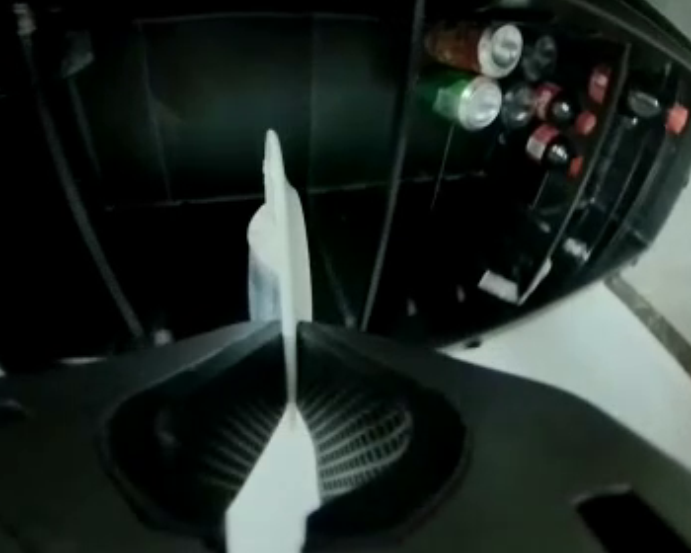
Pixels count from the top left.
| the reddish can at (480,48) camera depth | 23 cm |
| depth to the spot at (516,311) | 38 cm |
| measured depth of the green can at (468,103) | 28 cm |
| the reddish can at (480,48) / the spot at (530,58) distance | 8 cm |
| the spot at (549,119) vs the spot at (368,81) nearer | the spot at (368,81) |
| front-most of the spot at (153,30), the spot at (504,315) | the spot at (153,30) |
